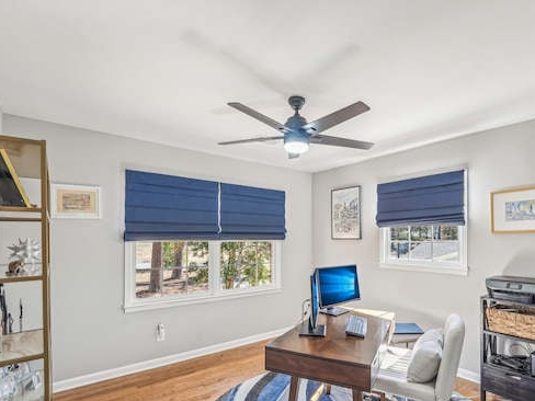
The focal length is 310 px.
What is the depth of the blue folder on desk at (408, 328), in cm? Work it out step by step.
Edge pixels: (393, 331), (424, 331)
Actual span: about 30.6 cm
Span in pixels = 424 - 393 = 31 px
Depth = focal length * actual span / span in pixels = 310 * 30.6 / 31 = 306.0 cm
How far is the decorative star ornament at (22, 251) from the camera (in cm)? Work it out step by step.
Edge pixels: (7, 249), (41, 249)
Actual span: about 17.3 cm
Span in pixels = 41 - 7 = 34 px
Depth = focal length * actual span / span in pixels = 310 * 17.3 / 34 = 157.7 cm
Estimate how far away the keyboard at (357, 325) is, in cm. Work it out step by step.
Edge pixels: (356, 315), (356, 337)
Actual span: about 15.9 cm
Span in pixels = 337 - 315 = 22 px
Depth = focal length * actual span / span in pixels = 310 * 15.9 / 22 = 224.0 cm
